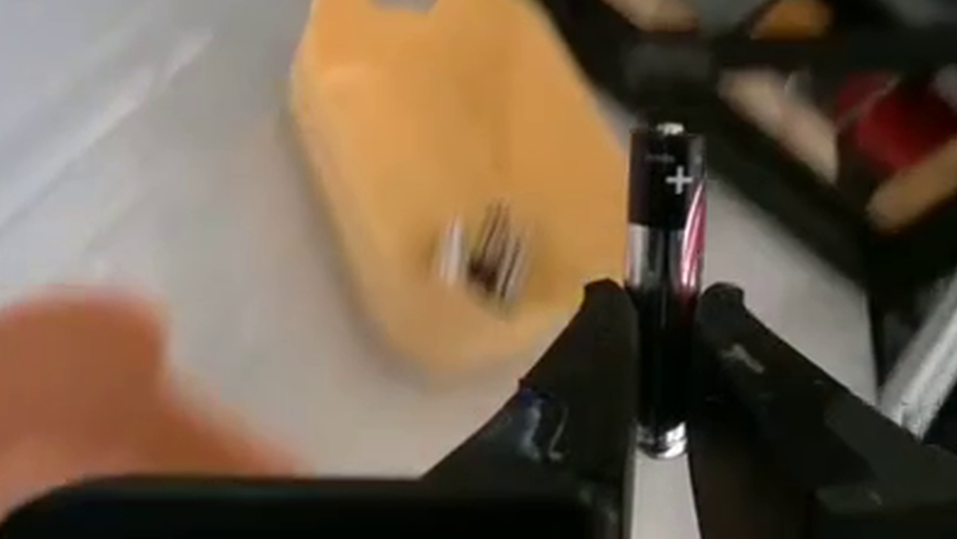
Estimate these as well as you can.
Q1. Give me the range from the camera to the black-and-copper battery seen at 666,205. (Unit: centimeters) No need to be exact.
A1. approx. 10cm

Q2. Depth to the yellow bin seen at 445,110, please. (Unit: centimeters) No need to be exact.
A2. approx. 34cm

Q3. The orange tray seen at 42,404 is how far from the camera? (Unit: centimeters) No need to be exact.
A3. approx. 17cm

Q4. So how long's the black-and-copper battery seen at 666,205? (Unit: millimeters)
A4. approx. 41mm

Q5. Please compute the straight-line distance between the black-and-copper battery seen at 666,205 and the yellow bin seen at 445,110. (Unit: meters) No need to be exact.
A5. approx. 0.25m

